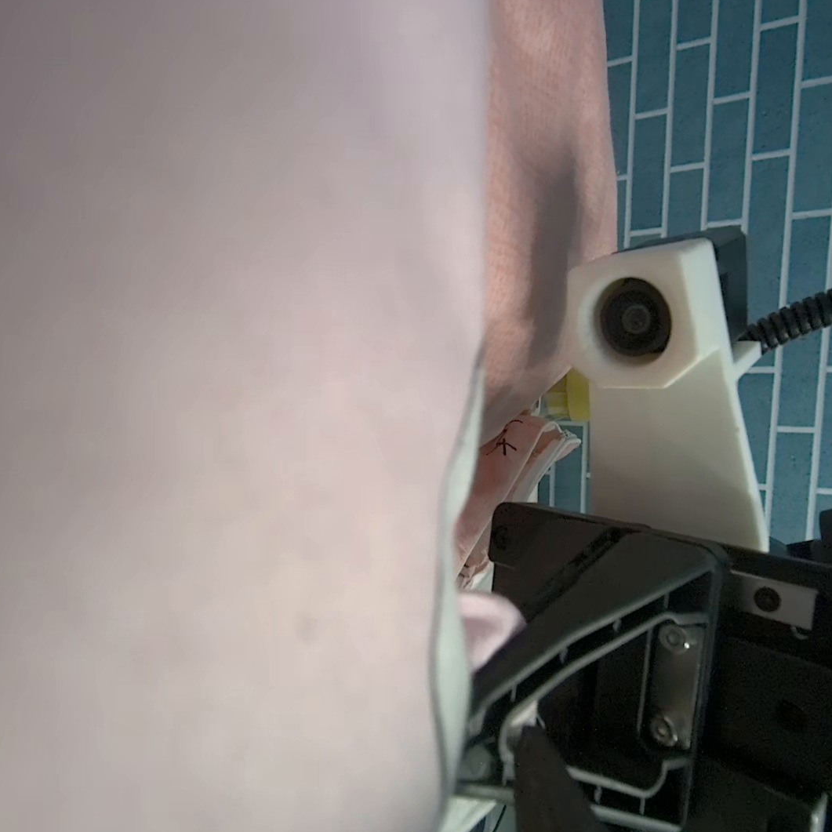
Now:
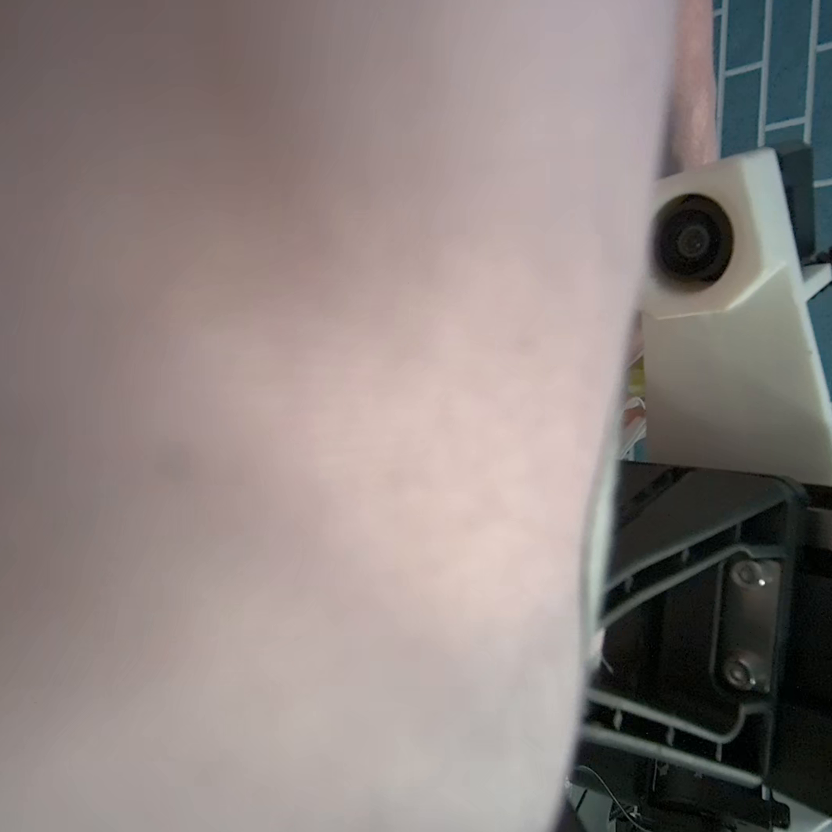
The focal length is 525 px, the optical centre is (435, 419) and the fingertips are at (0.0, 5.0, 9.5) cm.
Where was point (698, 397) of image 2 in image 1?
[637, 463]
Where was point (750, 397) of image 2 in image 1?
[683, 467]
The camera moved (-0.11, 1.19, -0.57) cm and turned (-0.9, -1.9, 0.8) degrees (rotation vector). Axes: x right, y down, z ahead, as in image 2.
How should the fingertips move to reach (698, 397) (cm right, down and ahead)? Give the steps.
Match in image 1: (637, 463)
Lens distortion: small, but non-square pixels can throw off triangulation
Depth ≈ 13.5 cm
Right of the camera = (x - centre x) · depth / focal length = (698 - 435) · 13.5 / 525 = 6.8 cm
Down from the camera = (y - centre y) · depth / focal length = (397 - 419) · 13.5 / 525 = -0.6 cm
Offset = (right, down, depth) - fingertips = (6.8, -0.6, 13.5) - (0.0, 5.0, 9.5) = (6.8, -5.6, 4.0) cm
Between the fingers? no
